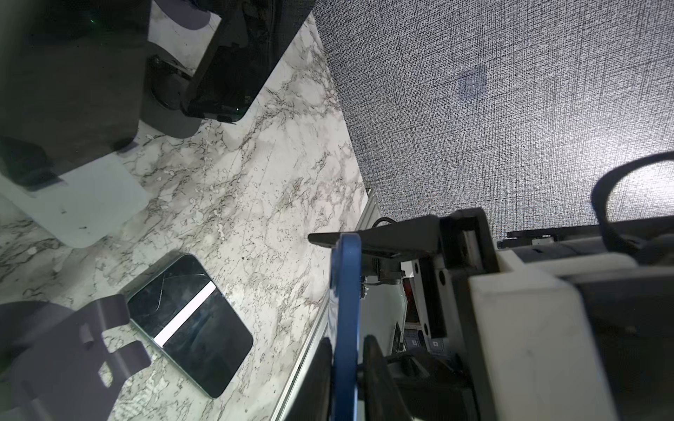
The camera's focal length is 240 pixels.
- In this picture, how far from the camera is the white stand at 83,204 in millimetres? No need to be exact. Just the number.
= 185
- please estimate depth for the surface at 611,46
In millimetres, please. No need to be exact. Just the number.
= 501
- By what amount is the surface at 372,43 deeper than the surface at 189,346 in millimetres? No need to be exact. Just the number.
= 384
- In terms of depth, which comes first from the camera: the surface at 199,390 or the surface at 336,208?
= surface at 199,390
- Depth of the surface at 341,59 from the viewer in millimetres? No need to be exact. Just the number.
= 665
- Tell me the distance from the camera to the surface at 344,138. In millimetres, please. No need to be exact. Just the number.
= 667
- How long would a straight line from the surface at 611,46 to the white stand at 83,204 be in millimetres? No need to be exact. Just the number.
= 896
